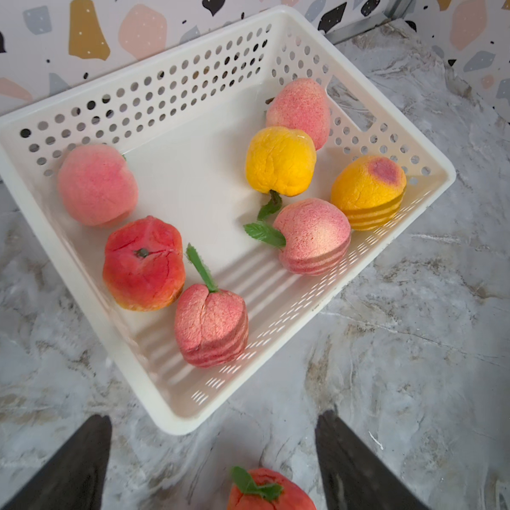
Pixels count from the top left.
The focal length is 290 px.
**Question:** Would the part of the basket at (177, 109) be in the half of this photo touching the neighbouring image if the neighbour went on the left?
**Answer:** yes

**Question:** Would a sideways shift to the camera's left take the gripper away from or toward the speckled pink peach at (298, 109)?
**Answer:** away from

